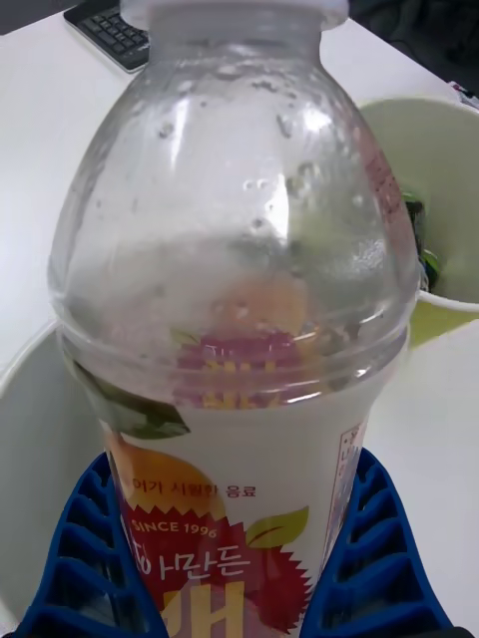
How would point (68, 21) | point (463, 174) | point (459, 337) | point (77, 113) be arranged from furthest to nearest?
point (68, 21) → point (77, 113) → point (459, 337) → point (463, 174)

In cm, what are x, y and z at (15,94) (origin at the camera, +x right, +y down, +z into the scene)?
(-34.5, -35.2, 60.2)

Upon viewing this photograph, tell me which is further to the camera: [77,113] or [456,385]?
[77,113]

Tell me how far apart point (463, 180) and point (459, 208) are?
0.027 meters

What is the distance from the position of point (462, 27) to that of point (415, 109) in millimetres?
2187

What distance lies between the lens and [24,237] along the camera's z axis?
1.609ft

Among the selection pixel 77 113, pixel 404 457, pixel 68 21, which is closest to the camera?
pixel 404 457

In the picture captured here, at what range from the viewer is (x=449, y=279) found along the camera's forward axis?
0.399m

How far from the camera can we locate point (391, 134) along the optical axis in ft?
1.179

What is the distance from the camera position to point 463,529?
16.12 inches

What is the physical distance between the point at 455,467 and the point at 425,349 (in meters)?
0.138

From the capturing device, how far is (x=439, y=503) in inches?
16.44

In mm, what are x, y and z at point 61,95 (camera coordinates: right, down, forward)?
(-274, -350, 601)

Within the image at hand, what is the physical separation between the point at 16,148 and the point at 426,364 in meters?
0.629

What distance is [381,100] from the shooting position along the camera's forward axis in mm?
336

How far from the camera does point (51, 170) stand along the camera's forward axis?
1.760ft

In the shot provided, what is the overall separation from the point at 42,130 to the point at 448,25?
222.0 centimetres

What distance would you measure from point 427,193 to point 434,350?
19.5cm

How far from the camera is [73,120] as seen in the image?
57.9 cm

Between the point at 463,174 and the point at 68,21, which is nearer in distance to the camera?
the point at 463,174

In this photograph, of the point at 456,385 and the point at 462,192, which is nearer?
the point at 462,192

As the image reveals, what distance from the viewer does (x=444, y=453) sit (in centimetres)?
43.9

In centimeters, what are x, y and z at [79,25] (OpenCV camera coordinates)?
(-27.0, -50.4, 66.1)
